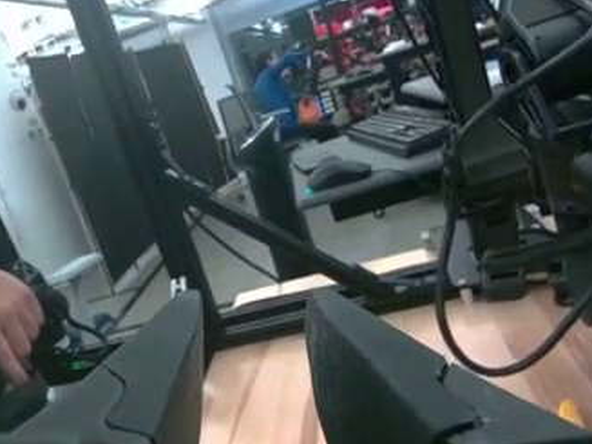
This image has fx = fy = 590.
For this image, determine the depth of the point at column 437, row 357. ~8.1 centimetres
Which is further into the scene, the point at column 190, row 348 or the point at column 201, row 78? The point at column 201, row 78
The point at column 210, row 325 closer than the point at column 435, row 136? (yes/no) Yes
